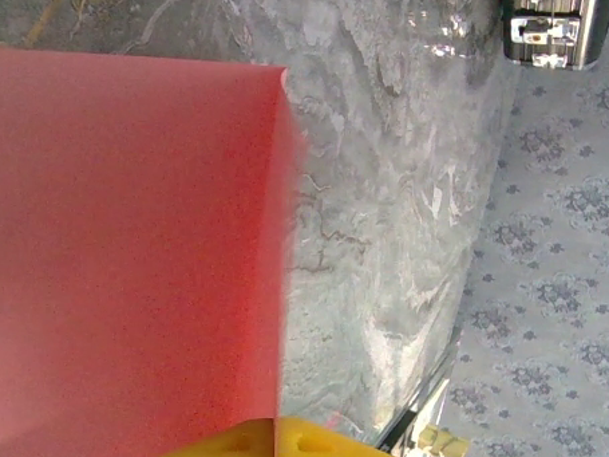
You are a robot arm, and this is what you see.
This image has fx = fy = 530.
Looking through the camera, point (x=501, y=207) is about 64.6 centimetres away.
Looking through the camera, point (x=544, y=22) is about 36.1 centimetres away.
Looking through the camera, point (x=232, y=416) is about 15.1 centimetres away.
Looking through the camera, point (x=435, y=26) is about 28.8 centimetres away.
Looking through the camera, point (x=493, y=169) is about 56.9 centimetres away.
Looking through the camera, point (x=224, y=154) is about 13.0 centimetres away.
